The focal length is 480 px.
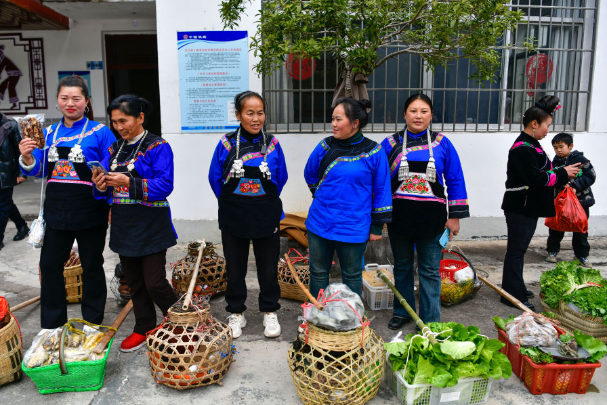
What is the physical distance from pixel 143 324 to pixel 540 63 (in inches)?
220

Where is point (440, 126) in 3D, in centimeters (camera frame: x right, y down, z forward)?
(171, -94, 598)

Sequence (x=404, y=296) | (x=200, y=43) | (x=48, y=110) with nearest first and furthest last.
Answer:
1. (x=404, y=296)
2. (x=200, y=43)
3. (x=48, y=110)

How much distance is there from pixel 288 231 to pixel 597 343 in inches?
111

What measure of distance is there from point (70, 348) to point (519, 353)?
262cm

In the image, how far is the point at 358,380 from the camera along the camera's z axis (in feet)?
8.12

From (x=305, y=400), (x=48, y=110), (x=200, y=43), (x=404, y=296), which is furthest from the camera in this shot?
(x=48, y=110)

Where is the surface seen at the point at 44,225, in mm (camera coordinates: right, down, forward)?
(-1694, 149, 3087)

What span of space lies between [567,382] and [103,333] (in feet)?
8.96

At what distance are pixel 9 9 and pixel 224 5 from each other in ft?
15.6

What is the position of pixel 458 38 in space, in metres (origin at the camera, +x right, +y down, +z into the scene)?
(1.31, -1.39, 4.06)

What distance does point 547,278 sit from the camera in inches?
149

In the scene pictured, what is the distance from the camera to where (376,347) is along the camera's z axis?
8.49 ft

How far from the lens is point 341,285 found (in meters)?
2.75

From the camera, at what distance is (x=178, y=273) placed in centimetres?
406

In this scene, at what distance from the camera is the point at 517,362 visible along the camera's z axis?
2.89 m

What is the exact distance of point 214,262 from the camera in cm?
410

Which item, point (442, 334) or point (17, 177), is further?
point (17, 177)

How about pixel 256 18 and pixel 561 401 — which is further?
pixel 256 18

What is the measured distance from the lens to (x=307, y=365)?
2528 mm

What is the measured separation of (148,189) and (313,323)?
1.29 metres

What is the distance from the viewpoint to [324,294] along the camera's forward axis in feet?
8.95

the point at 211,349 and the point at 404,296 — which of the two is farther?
the point at 404,296
